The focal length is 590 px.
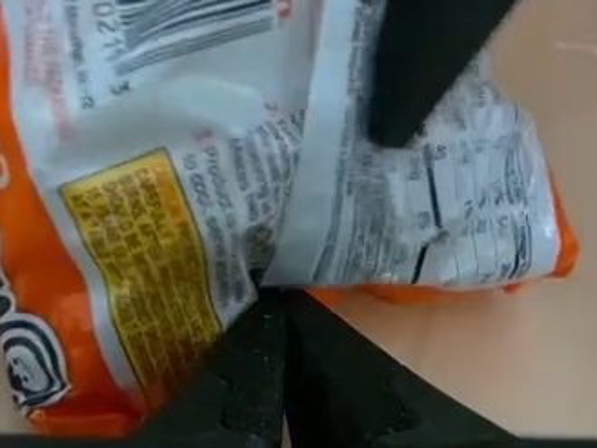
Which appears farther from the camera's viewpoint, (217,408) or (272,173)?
(272,173)

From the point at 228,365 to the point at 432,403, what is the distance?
2.5 centimetres

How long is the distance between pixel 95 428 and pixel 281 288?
0.038 meters

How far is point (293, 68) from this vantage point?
0.097 meters

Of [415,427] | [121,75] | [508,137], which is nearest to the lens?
[415,427]

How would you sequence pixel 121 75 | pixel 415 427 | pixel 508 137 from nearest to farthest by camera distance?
pixel 415 427
pixel 121 75
pixel 508 137

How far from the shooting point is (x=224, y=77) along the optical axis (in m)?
0.093

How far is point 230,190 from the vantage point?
0.094 m

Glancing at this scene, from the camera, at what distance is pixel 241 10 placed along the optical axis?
0.093m

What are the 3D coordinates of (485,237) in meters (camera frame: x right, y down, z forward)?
(0.037, 0.003, 0.125)

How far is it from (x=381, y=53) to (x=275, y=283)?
0.044 meters

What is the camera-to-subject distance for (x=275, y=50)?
3.77 inches

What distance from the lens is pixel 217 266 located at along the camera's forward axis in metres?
0.096

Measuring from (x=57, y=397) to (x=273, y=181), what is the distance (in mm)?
49

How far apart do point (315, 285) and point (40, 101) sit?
0.185 ft

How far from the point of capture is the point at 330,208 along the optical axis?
0.105m

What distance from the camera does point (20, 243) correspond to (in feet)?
0.290

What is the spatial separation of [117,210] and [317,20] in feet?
0.148

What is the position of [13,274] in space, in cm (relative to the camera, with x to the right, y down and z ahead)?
(-4.5, 0.8, 8.9)

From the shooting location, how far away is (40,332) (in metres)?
0.090

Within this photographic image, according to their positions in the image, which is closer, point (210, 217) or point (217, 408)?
point (217, 408)

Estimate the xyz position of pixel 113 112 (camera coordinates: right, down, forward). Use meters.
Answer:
(-0.028, -0.017, 0.087)

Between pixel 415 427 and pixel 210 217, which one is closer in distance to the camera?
pixel 415 427
